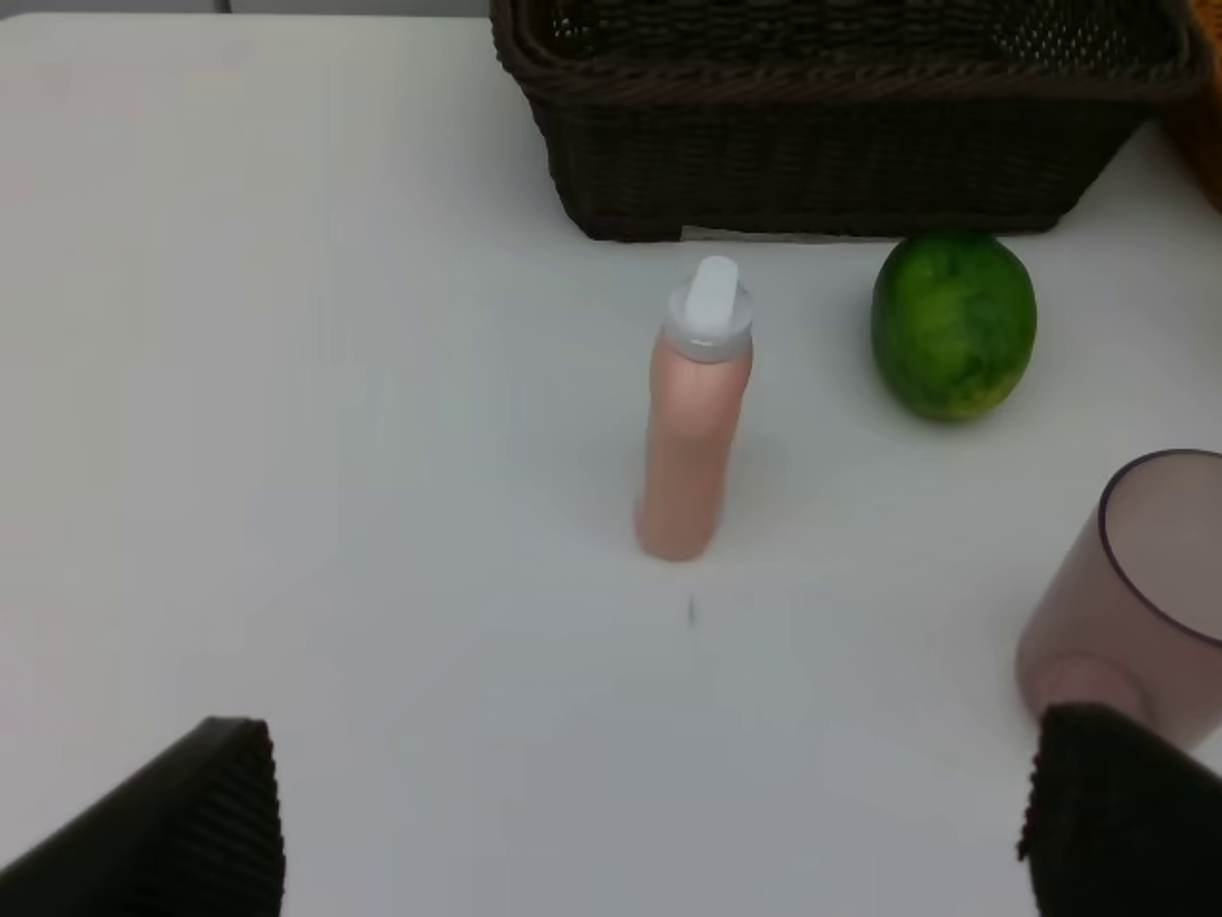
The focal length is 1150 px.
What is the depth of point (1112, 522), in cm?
35.3
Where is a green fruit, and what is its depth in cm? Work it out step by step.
Location: (953, 325)
Opposite edges: (954, 234), (954, 423)
Apparent size = 423 - 234 = 189 px
Actual size: about 7.5 cm
Distance = focal length * actual size / apparent size = 1150 * 7.5 / 189 = 45.6 cm
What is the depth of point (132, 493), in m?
0.436
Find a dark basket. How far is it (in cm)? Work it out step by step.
Location: (841, 134)
Opposite edges: (535, 121), (1146, 121)
Apparent size = 1146 - 535 = 611 px
Actual size: about 25.3 cm
Distance = focal length * actual size / apparent size = 1150 * 25.3 / 611 = 47.6 cm
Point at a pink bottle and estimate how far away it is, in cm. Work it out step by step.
Location: (692, 440)
Opposite edges: (652, 399), (739, 418)
Apparent size = sqrt((739 - 652)^2 + (418 - 399)^2) = 89 px
Actual size: about 2.9 cm
Distance = focal length * actual size / apparent size = 1150 * 2.9 / 89 = 37.5 cm
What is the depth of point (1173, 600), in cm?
37.4
